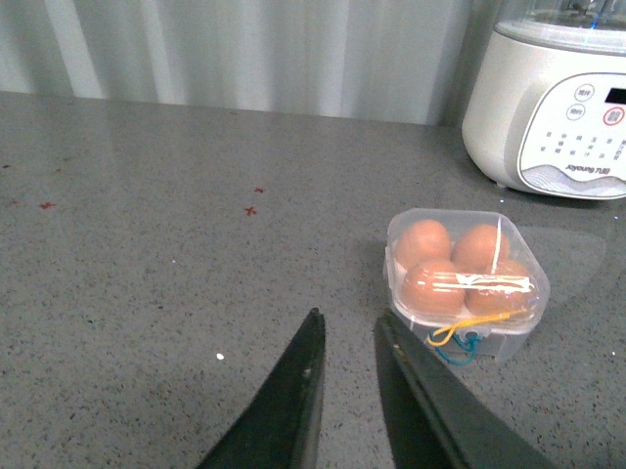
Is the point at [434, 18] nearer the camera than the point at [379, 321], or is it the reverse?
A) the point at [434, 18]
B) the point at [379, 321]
B
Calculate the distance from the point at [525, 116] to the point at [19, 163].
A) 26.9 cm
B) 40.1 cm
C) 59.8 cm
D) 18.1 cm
C
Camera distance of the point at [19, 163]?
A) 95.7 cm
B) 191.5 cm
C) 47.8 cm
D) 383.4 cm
C
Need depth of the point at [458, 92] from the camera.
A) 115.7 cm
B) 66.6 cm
B
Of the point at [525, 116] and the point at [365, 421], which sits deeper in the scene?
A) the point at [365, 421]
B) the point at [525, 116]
B
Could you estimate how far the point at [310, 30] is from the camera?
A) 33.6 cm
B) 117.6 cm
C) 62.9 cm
C
